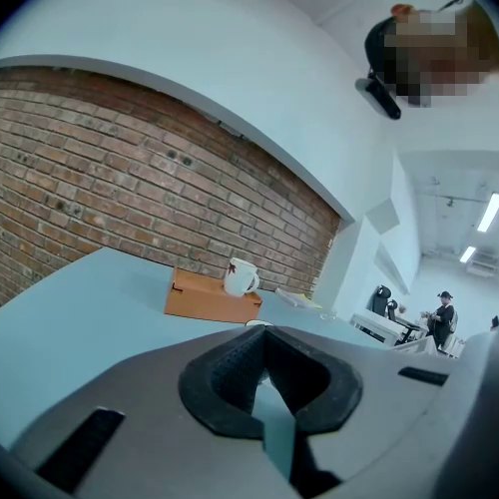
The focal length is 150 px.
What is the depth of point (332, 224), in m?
1.035
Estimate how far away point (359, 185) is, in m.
0.895
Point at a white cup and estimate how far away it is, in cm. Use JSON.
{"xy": [241, 277], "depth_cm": 37.4}
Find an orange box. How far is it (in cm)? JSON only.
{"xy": [212, 298], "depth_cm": 33.1}
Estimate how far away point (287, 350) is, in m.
0.079
